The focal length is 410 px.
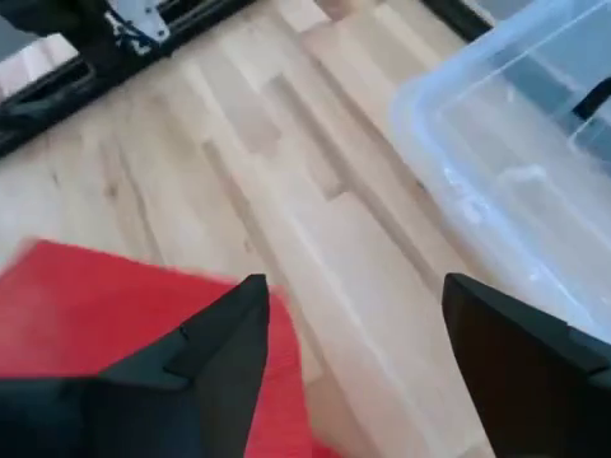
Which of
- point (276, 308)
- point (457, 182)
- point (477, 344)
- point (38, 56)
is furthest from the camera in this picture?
point (38, 56)

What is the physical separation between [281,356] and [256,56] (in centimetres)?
36.1

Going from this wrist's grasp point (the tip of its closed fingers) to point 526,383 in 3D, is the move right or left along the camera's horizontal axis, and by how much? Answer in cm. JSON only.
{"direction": "right", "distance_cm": 2.4}

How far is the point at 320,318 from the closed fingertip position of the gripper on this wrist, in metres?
0.274

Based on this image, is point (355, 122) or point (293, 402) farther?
point (355, 122)

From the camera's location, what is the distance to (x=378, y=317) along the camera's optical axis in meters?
0.362

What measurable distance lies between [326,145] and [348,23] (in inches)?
6.73

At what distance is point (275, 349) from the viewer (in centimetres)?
36.9

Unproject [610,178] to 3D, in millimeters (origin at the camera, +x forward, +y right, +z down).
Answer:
(350, 271, -45)

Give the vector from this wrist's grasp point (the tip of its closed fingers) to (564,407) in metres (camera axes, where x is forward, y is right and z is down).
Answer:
(-0.049, 0.025, 0.009)

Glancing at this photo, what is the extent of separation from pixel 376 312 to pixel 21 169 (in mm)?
496

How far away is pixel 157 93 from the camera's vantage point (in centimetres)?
53.1

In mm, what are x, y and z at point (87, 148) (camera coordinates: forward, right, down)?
(529, -278, -103)

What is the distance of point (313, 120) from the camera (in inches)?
17.90

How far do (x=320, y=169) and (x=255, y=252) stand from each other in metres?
0.109

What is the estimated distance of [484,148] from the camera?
0.391 metres

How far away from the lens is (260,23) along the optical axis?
529 mm

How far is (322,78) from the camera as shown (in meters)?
0.472

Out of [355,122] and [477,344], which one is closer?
[477,344]

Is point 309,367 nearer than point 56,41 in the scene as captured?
Yes

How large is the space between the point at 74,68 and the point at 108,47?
0.283 ft

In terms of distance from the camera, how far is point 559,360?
6.1 centimetres

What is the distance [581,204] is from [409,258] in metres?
0.158

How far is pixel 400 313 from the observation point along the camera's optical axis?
35.8 centimetres

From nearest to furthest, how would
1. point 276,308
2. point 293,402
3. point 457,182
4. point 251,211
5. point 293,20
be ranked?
point 457,182, point 293,402, point 276,308, point 251,211, point 293,20

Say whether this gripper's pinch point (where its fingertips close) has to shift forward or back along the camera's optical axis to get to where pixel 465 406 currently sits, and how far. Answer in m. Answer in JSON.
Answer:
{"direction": "forward", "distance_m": 0.211}

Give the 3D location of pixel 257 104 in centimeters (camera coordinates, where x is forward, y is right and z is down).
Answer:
(48.3, -5.6, -14.6)
